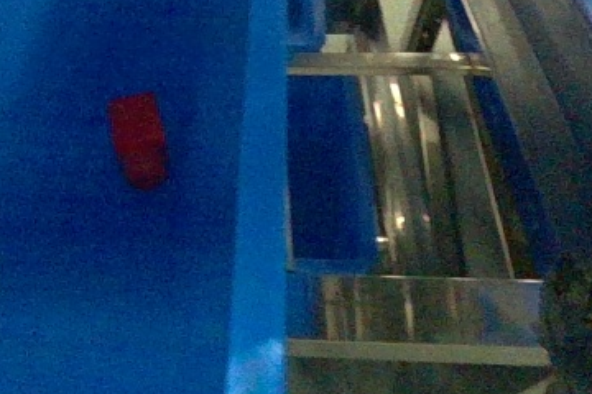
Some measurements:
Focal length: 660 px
(1) The red block: how far in front of the fingers, along the direction the hand points? Report lengths in centimeters. Answer in JSON.
Solution: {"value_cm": 25.8}
(2) right of the claw: the red block? Answer in JSON.
Solution: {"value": false}
